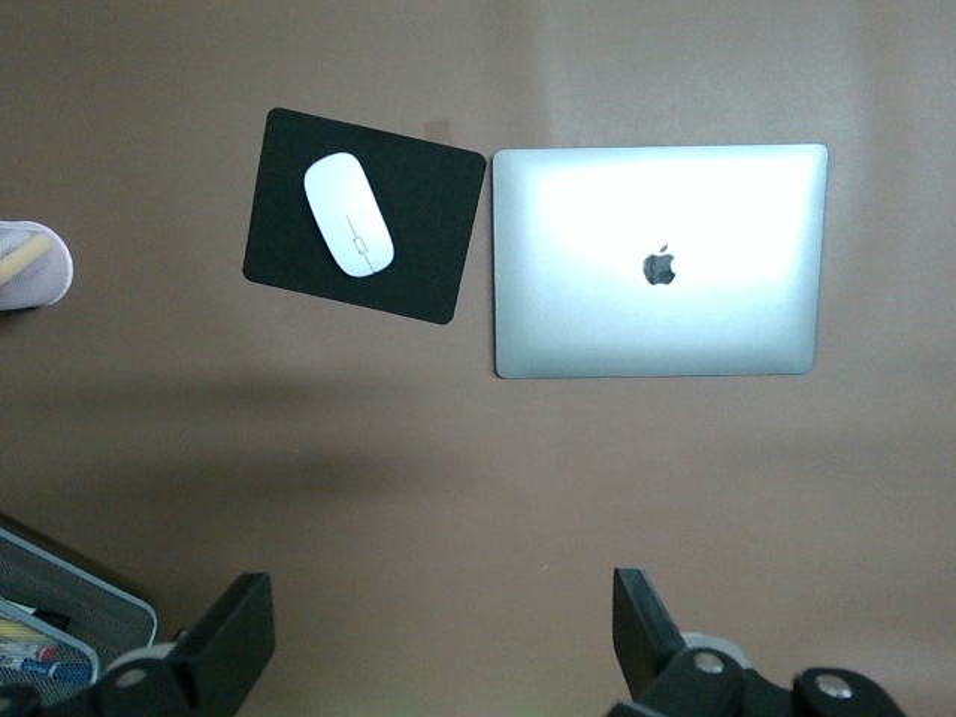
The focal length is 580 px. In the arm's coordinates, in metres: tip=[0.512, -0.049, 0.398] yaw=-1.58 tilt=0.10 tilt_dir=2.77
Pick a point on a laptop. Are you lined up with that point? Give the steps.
Laptop: pixel (649, 260)
Spot straight below the gripper: (486, 355)
Gap right in the picture: about 0.152 m
Gap up in the picture: about 0.087 m
Picture right, in the arm's axes = (cos(yaw), sin(yaw)) = (cos(-1.58), sin(-1.58)) = (-0.009, -1.000)
Picture up, in the arm's axes = (-sin(yaw), cos(yaw)) = (1.000, -0.009)
Move = gap right * picture right + gap up * picture up = 0.152 * (-0.009, -1.000) + 0.087 * (1.000, -0.009) = (0.086, -0.153) m
New position = tip + move = (0.512, -0.049) + (0.086, -0.153) = (0.598, -0.202) m
Distance to move = sqrt(0.086^2 + (-0.153)^2) = 0.176 m
Lined up (within 0.02 m)? 0.176 >= 0.02, so no
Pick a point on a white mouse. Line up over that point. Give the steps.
White mouse: pixel (344, 205)
Spot straight below the gripper: (486, 355)
Gap right in the picture: about -0.124 m
Gap up in the picture: about 0.141 m
Picture right, in the arm's axes = (cos(yaw), sin(yaw)) = (cos(-1.58), sin(-1.58)) = (-0.009, -1.000)
Picture up, in the arm's axes = (-sin(yaw), cos(yaw)) = (1.000, -0.009)
Move = gap right * picture right + gap up * picture up = -0.124 * (-0.009, -1.000) + 0.141 * (1.000, -0.009) = (0.142, 0.123) m
New position = tip + move = (0.512, -0.049) + (0.142, 0.123) = (0.654, 0.074) m
Distance to move = sqrt(0.142^2 + 0.123^2) = 0.188 m
Already lined up (within 0.02 m)? 0.188 >= 0.02, so no
